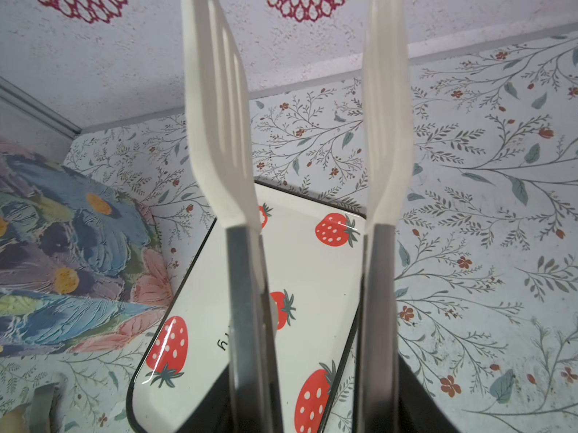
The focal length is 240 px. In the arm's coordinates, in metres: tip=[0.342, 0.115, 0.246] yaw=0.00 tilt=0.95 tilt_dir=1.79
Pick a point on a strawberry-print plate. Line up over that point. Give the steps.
Strawberry-print plate: pixel (311, 233)
Where the gripper would land: (371, 341)
Offset right in the image: about -0.072 m
Offset up in the image: about 0.135 m
Image right, in the arm's axes = (cos(yaw), sin(yaw)) = (cos(0.00), sin(0.00)) = (1.000, 0.000)
Image up, in the arm's axes = (-sin(yaw), cos(yaw)) = (0.000, 1.000)
Move = offset right * image right + offset up * image up = -0.072 * (1.000, 0.000) + 0.135 * (0.000, 1.000) = (-0.072, 0.135) m
New position = tip + move = (0.342, 0.115) + (-0.072, 0.135) = (0.270, 0.250) m
Distance to move = sqrt((-0.072)^2 + 0.135^2) = 0.153 m
Lined up to begin with (within 0.02 m)? 0.153 >= 0.02, so no
